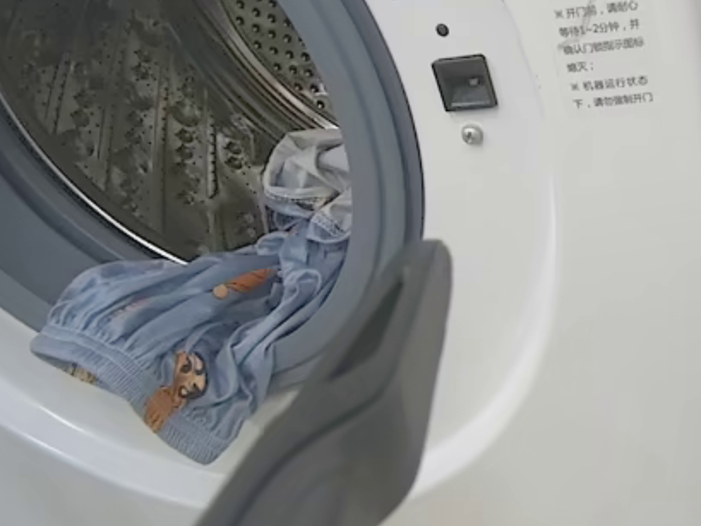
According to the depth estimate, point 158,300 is 19.5 in from the camera.
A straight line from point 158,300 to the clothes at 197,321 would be 1.3 in long.
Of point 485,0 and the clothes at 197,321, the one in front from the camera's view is point 485,0.
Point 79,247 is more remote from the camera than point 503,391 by 7.6 in.
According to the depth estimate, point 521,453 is 15.7 in from the camera.
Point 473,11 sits 11.9 in from the camera.
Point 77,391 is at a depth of 22.7 in.
